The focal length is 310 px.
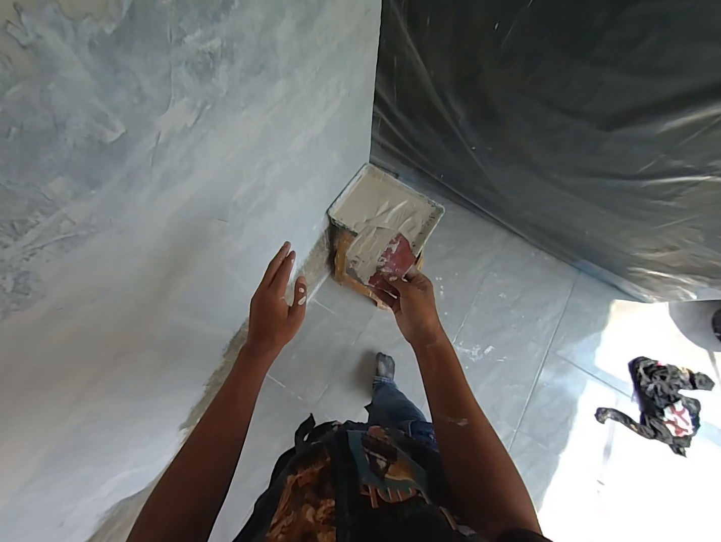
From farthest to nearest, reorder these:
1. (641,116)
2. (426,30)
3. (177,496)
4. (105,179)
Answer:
(426,30) → (641,116) → (105,179) → (177,496)

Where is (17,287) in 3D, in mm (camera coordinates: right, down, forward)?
(-414, 20, 369)

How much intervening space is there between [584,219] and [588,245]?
0.711ft

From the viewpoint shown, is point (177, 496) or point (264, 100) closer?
point (177, 496)

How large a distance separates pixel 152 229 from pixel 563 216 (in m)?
1.411

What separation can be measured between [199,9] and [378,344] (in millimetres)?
1270

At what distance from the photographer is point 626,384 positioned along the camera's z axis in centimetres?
134.7

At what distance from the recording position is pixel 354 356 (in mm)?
1405

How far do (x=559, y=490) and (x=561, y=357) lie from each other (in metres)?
0.526

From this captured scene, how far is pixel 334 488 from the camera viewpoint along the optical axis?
0.342 m

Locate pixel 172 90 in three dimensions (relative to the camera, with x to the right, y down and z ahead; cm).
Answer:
(-24.8, -23.8, 40.3)

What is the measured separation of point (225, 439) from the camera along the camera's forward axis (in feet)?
1.272

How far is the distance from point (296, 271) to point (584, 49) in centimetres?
101.2

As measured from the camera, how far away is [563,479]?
1228 mm

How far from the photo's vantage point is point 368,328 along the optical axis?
145.0cm

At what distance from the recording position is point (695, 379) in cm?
132.1

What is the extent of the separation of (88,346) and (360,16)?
81.7 cm

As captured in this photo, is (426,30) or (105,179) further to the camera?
(426,30)

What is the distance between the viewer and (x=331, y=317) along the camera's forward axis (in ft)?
4.821

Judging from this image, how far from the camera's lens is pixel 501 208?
1.450 meters

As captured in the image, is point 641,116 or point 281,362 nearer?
point 641,116

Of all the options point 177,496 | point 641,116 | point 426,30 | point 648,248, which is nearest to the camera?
point 177,496

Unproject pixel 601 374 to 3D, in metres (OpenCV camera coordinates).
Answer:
(1.061, 0.457, 1.343)
